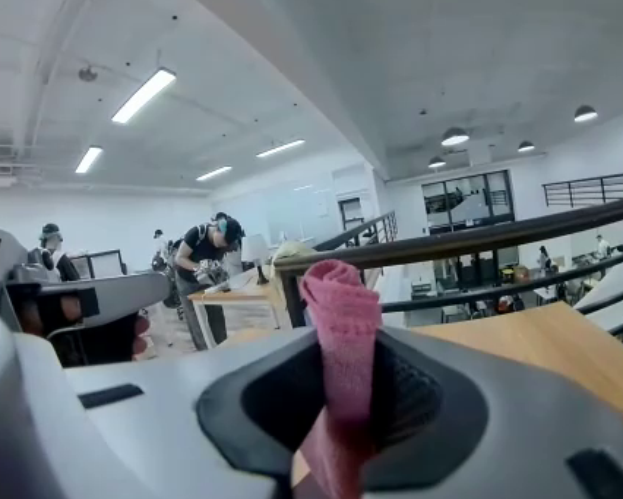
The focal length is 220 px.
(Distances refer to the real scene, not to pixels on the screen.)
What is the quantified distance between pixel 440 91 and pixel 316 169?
3.35 meters

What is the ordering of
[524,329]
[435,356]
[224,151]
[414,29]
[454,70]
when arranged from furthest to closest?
[224,151] → [454,70] → [414,29] → [524,329] → [435,356]

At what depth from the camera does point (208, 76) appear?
2.72m

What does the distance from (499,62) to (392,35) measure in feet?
6.69

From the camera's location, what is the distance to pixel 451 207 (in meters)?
5.43

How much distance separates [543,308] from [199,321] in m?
2.04

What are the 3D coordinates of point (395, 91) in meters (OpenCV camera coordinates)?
(1.474, -2.887, 3.190)

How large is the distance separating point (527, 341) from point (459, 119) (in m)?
5.81

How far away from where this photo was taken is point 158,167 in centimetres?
497.2

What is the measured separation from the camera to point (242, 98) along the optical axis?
11.467 feet

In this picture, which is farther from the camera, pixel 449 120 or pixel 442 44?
pixel 449 120

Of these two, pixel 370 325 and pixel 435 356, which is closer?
pixel 435 356

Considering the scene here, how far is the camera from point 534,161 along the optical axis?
4.12 m

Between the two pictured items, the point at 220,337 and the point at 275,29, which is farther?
the point at 220,337

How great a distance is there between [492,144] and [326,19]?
18.463ft

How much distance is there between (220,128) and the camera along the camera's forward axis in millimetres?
4339

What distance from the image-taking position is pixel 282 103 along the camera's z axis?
3838mm

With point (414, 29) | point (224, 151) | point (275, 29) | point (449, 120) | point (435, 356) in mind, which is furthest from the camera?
point (224, 151)

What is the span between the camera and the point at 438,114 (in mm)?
3884

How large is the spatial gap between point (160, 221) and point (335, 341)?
628.1 cm

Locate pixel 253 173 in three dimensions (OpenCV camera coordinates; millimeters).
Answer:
(-1673, -2101, 5952)

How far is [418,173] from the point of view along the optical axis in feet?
19.10

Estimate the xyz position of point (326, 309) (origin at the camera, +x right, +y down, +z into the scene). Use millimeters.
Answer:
(6, 26, 96)
